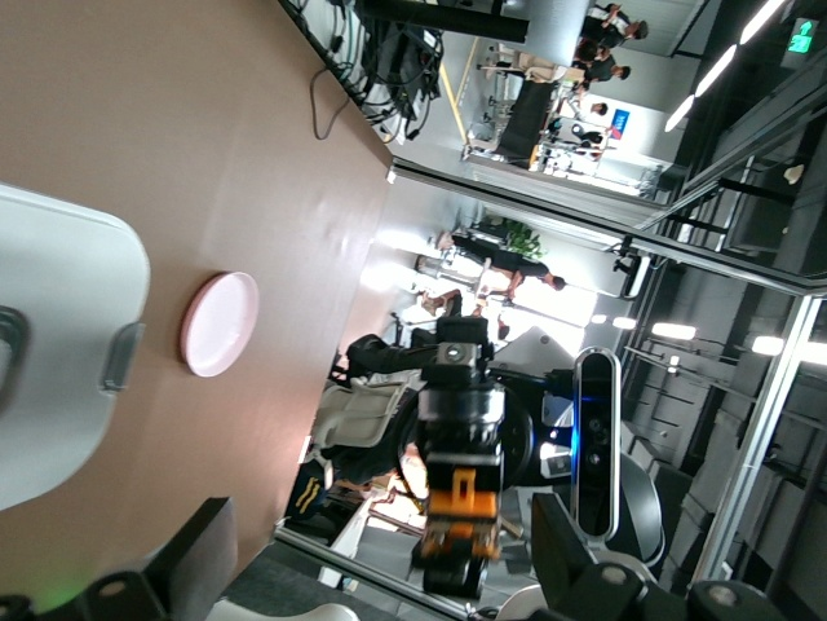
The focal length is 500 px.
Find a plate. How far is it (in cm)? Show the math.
Pixel: (222, 313)
Opposite edges: (198, 374), (239, 272)
Size in pixels = √((239 − 198)² + (374 − 272)²) = 110 px
Physical size ≈ 18.3 cm
Distance = focal length × physical size ÷ size in pixels = 500 × 18.3 ÷ 110 = 83.2 cm
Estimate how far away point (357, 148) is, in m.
1.196
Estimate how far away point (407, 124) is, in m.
1.441
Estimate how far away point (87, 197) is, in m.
0.535
